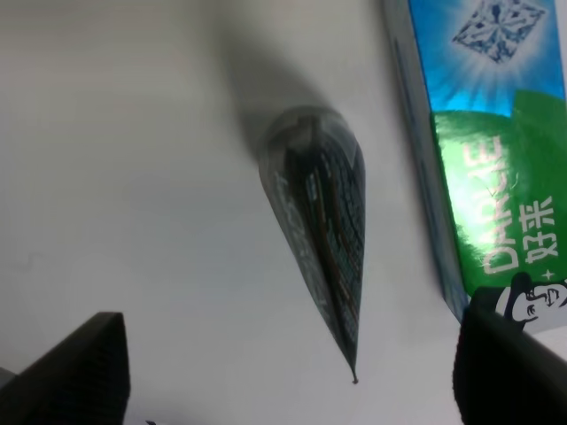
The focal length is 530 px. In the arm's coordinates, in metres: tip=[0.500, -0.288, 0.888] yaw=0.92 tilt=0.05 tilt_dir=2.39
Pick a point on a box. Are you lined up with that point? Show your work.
Box: pixel (478, 133)
Where the gripper would land: (295, 259)
Error right in the image ≈ 0.078 m
Error up in the image ≈ 0.027 m
Image right, in the arm's axes = (cos(yaw), sin(yaw)) = (cos(0.92), sin(0.92)) = (0.606, 0.796)
Image up, in the arm's axes = (-sin(yaw), cos(yaw)) = (-0.796, 0.606)
Move = error right * image right + error up * image up = 0.078 * (0.606, 0.796) + 0.027 * (-0.796, 0.606) = (0.026, 0.078) m
Target = tip + move = (0.500, -0.288) + (0.026, 0.078) = (0.526, -0.210) m
Length of the move = sqrt(0.026^2 + 0.078^2) = 0.082 m
Lined up (within 0.02 m)? 0.082 >= 0.02, so no
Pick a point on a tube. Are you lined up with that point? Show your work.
Tube: pixel (323, 222)
Where the gripper would land: (295, 259)
Error right in the image ≈ 0.009 m
Error up in the image ≈ 0.013 m
Image right, in the arm's axes = (cos(yaw), sin(yaw)) = (cos(0.92), sin(0.92)) = (0.606, 0.796)
Image up, in the arm's axes = (-sin(yaw), cos(yaw)) = (-0.796, 0.606)
Move = error right * image right + error up * image up = 0.009 * (0.606, 0.796) + 0.013 * (-0.796, 0.606) = (-0.005, 0.015) m
Target = tip + move = (0.500, -0.288) + (-0.005, 0.015) = (0.495, -0.273) m
Length of the move = sqrt((-0.005)^2 + 0.015^2) = 0.016 m
Lined up (within 0.02 m)? 0.016 < 0.02, so yes
